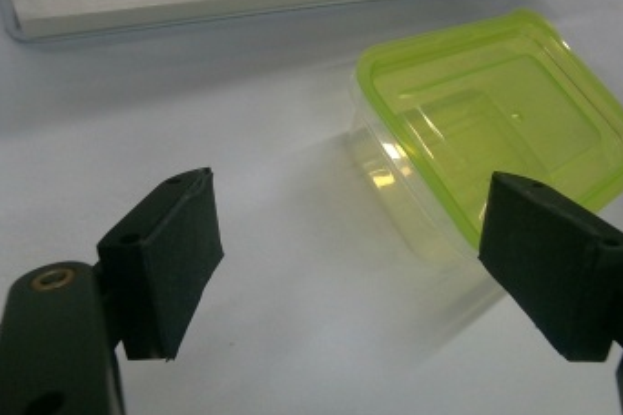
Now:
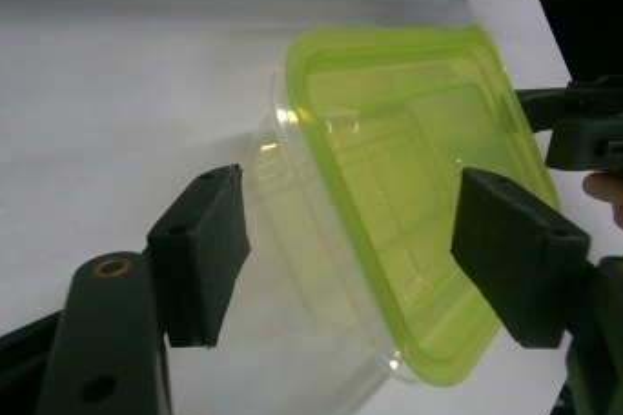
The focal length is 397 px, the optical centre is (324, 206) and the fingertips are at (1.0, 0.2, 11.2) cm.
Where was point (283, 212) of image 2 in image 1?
[381, 181]
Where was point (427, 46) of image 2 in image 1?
[472, 36]
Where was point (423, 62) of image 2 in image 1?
[474, 50]
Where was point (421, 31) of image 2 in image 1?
[465, 27]
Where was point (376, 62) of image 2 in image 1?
[429, 59]
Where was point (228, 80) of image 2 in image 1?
[325, 101]
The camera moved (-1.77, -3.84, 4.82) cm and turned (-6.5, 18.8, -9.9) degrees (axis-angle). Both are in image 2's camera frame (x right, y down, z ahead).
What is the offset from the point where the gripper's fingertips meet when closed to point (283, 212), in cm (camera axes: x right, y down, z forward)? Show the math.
Same point in image 1: (381, 181)
Lens distortion: small
Corrected for the turn = (381, 181) rotated by (6.5, -18.8, 9.9) degrees = (257, 134)
Parallax in y = 134 - 212 = -78 px
Pixels from centre = 134 - 206 = -72 px
Depth = (focal length × move down - pixels from centre × move ahead) / parallax = (397 × (-3.84) - (-72) × 4.82) / (-78) = (-1524.48 - (-347.04)) / (-78) = -1177.44 / (-78) = 15.1 cm
Right of the camera = (x - centre x) × depth / focal length = (283 - 324) × 15.1 / 397 = -1.6 cm
Down from the camera = (y - centre y) × depth / focal length = (212 - 206) × 15.1 / 397 = 0.2 cm
From the fingertips = (right, down, depth) - fingertips = (-1.6, 0.2, 15.1) - (1.0, 0.2, 11.2) = (-2.6, 0.0, 3.9) cm
Between the fingers? no
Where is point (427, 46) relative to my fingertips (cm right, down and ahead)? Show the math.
Same point in image 1: (472, 36)
Lens distortion: small
Corrected for the turn = (472, 36) rotated by (6.5, -18.8, 9.9) degrees = (369, 12)
Parallax in x = 369 - 427 = -58 px
Pixels from centre = 369 - 324 = 45 px
Depth = (focal length × move right - pixels from centre × move ahead) / parallax = (397 × (-1.77) - 45 × 4.82) / (-58) = (-702.69 - 216.9) / (-58) = -919.59 / (-58) = 15.9 cm
Right of the camera = (x - centre x) × depth / focal length = (427 - 324) × 15.9 / 397 = 4.1 cm
Down from the camera = (y - centre y) × depth / focal length = (46 - 206) × 15.9 / 397 = -6.4 cm
From the fingertips = (right, down, depth) - fingertips = (4.1, -6.4, 15.9) - (1.0, 0.2, 11.2) = (3.1, -6.6, 4.7) cm
Between the fingers? no
